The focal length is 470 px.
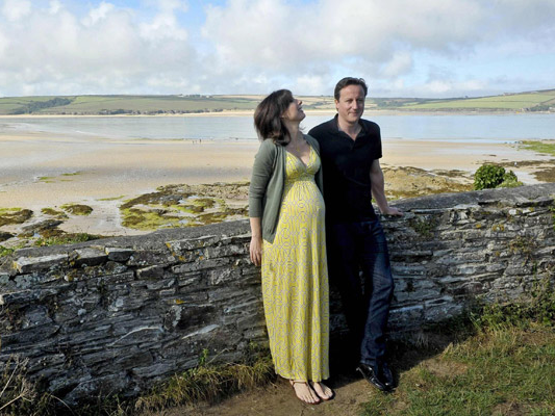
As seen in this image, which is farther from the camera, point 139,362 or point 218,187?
point 218,187

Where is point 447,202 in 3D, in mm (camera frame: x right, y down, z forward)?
(1521, -51, 4287)

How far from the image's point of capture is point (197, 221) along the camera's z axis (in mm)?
13514

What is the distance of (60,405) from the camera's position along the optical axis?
3196mm

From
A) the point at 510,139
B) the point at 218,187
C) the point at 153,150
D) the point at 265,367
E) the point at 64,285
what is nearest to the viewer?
the point at 64,285

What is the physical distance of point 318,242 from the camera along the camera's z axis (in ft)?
11.1

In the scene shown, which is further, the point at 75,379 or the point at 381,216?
the point at 381,216

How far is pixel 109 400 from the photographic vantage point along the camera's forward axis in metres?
3.33

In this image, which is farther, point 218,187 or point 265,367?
point 218,187

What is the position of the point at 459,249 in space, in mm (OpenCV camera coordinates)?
(1628, 368, 4277)

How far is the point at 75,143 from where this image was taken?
36463 mm

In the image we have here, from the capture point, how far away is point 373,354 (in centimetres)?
371

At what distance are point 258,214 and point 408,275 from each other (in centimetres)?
163

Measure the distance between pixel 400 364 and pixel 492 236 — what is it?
1415mm

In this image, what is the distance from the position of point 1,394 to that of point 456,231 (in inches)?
145

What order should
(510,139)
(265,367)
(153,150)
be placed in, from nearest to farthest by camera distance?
(265,367), (153,150), (510,139)

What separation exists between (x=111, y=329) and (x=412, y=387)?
2.28m

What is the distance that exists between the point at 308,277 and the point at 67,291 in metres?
1.64

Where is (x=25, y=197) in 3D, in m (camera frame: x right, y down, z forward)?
(-8.54, -0.37, 15.94)

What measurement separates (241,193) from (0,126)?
54589mm

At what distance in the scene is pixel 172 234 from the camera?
354 centimetres

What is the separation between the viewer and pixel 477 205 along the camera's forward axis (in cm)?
426

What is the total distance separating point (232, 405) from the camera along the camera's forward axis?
3.55 metres
